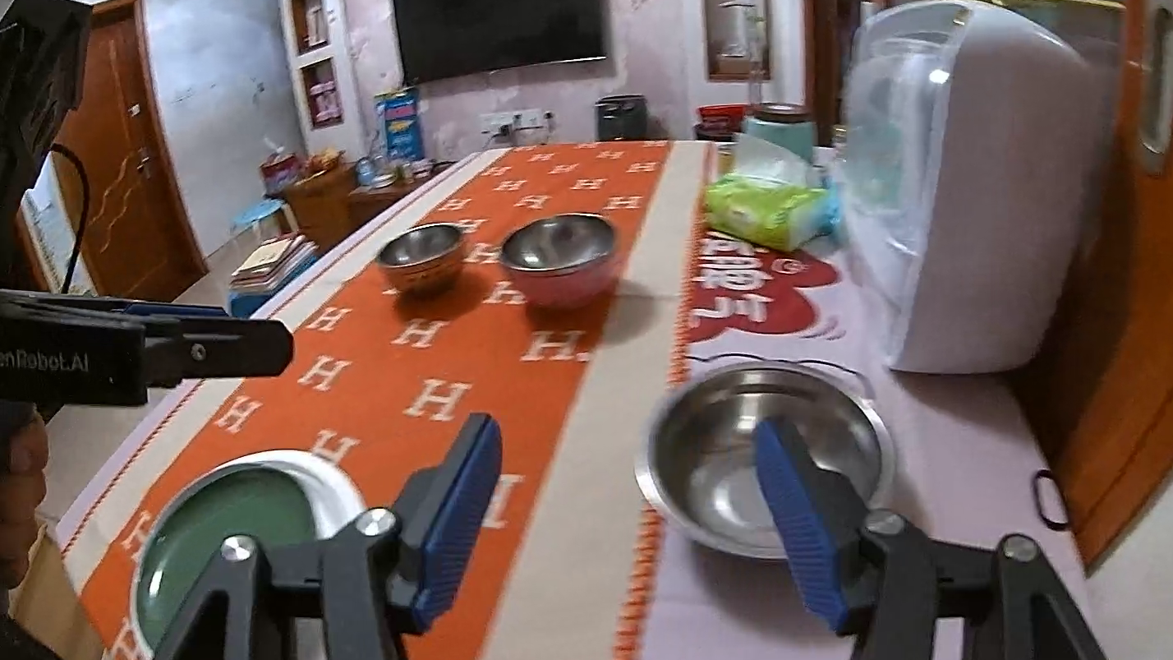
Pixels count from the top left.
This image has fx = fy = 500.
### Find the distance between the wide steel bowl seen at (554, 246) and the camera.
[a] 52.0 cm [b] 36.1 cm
[a]

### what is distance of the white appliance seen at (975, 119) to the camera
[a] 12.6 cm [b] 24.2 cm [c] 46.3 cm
[b]

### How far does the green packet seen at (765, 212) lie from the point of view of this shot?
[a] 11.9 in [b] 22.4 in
[b]

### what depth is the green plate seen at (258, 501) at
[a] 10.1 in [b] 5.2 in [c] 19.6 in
[a]

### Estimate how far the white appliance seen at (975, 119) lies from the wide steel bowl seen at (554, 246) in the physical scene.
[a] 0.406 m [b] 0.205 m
[a]

